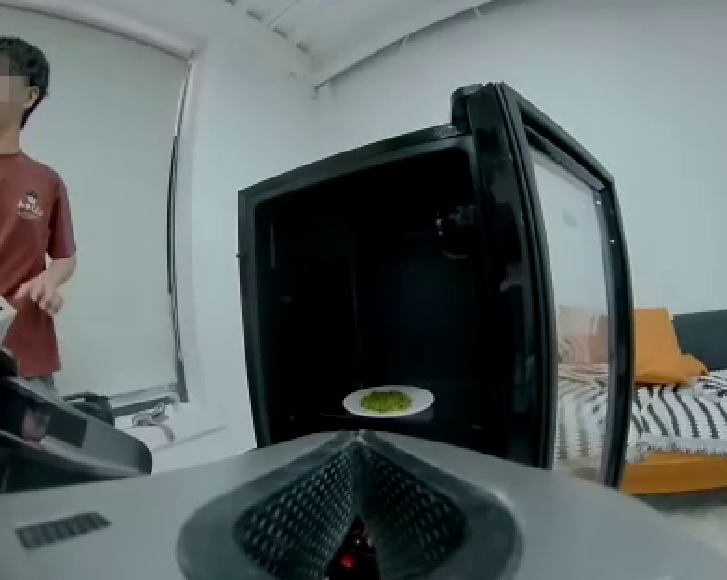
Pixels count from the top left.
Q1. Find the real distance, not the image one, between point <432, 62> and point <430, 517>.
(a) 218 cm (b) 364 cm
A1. a

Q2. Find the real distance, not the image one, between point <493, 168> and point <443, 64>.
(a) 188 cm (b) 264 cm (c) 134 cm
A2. a

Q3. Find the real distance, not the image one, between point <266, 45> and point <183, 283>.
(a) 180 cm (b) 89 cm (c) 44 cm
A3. a

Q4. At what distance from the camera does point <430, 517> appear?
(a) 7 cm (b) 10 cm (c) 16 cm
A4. a

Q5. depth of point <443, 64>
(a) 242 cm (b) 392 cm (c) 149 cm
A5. c

